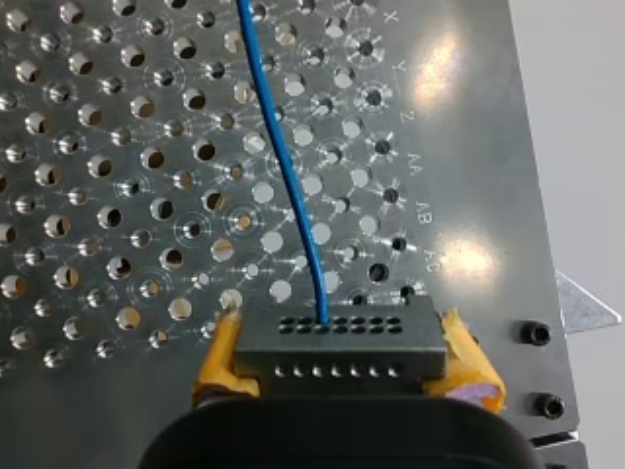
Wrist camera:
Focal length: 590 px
depth from camera for the spot at <4, 227>
Roughly is fine.

23 cm

Report the depth value at the spot at <325, 42>. Roughly is fine.

24 cm

How far does the camera sit from the spot at <280, 350>? Roughly is fine.

11 cm

Farther one, the spot at <299, 362> or the spot at <204, 217>?

The spot at <204, 217>

Checking: how far is the spot at <571, 96> from my camera right now? Roughly is fine.

26 cm

